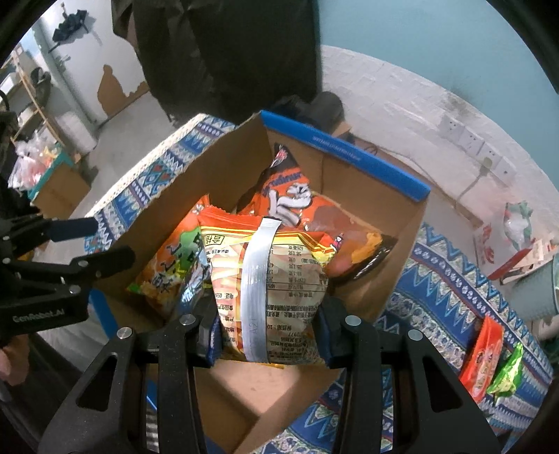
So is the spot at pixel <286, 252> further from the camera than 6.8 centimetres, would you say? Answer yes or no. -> yes
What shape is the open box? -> rectangular
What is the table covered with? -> a blue patterned cloth
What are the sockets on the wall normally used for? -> plugging in electrical devices
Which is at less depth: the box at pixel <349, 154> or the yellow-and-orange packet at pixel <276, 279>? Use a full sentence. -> In this photo, of the box at pixel <349, 154> and the yellow-and-orange packet at pixel <276, 279>, the one closer to the camera is the yellow-and-orange packet.
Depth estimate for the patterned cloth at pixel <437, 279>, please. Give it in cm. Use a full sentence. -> The range from the camera to the patterned cloth at pixel <437, 279> is 20.8 centimetres.
